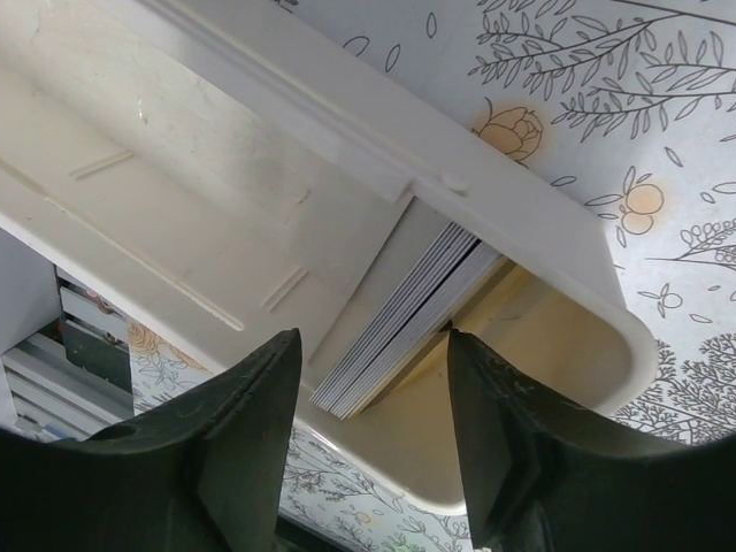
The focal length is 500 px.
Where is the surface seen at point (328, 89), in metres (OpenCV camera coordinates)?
(-0.009, -0.044, 0.117)

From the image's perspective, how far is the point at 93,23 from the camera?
0.17m

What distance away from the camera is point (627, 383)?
4.28 inches

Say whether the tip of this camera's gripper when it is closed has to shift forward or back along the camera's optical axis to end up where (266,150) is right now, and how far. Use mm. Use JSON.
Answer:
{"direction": "forward", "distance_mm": 29}

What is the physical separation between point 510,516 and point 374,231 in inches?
4.54

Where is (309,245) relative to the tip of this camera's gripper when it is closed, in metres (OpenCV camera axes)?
(-0.025, -0.032, 0.042)

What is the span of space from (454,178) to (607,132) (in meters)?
0.06

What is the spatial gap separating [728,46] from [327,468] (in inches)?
10.01

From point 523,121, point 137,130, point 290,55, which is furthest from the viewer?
point 137,130

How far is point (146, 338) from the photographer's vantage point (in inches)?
10.95

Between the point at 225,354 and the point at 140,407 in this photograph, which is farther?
the point at 140,407

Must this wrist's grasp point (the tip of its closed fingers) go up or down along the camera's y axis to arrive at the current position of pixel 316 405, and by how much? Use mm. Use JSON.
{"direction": "down", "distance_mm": 21}

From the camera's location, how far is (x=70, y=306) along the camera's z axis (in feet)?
1.07

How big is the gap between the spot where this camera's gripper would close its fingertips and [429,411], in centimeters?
3.5

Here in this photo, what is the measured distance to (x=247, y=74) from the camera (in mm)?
99

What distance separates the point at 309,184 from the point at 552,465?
0.454ft

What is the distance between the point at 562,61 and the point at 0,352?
15.84 inches

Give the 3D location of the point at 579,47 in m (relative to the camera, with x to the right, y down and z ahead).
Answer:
(0.057, -0.062, 0.131)

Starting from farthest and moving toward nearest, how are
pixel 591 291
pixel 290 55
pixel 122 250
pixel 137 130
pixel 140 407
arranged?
pixel 140 407 > pixel 137 130 > pixel 122 250 > pixel 290 55 > pixel 591 291

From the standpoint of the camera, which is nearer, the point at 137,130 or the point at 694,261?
the point at 694,261

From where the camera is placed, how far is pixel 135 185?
188mm

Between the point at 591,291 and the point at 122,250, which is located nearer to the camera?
the point at 591,291

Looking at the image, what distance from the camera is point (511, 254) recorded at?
9.9cm

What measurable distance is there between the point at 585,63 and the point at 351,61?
6.7 centimetres

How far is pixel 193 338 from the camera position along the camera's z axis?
158 millimetres

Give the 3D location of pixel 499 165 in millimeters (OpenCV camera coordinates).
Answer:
(37, -31, 139)

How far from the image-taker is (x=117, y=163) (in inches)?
7.50
